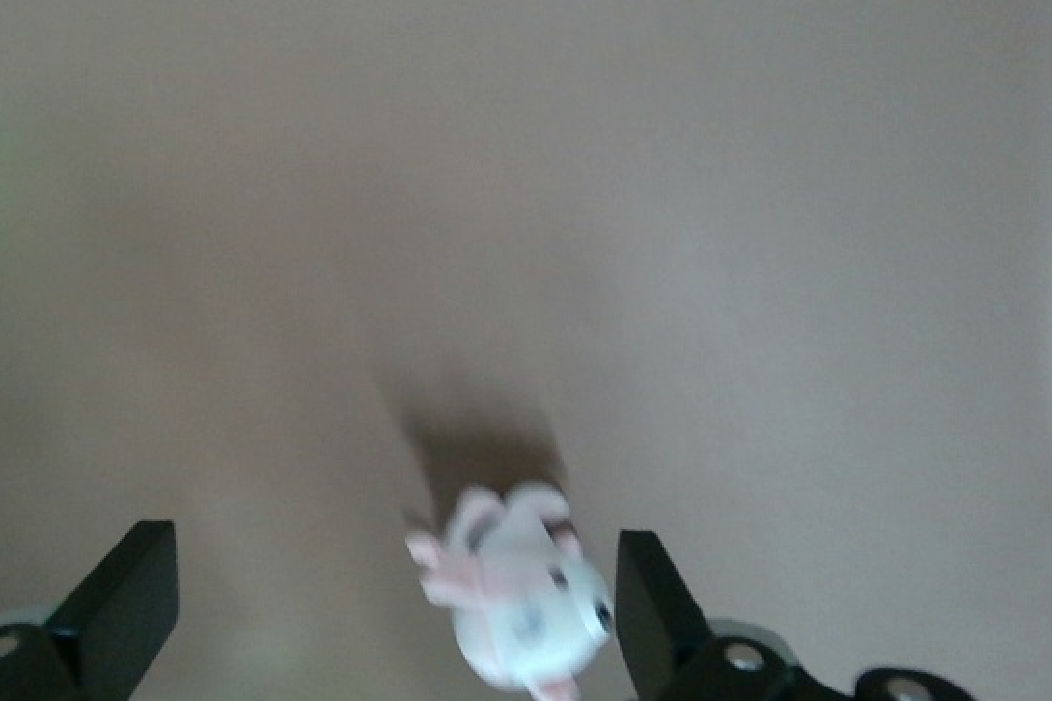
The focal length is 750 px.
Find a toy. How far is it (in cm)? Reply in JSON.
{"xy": [518, 584], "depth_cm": 52.9}
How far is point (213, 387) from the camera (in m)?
0.67
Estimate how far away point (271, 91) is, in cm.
56.3
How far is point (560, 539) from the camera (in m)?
0.61
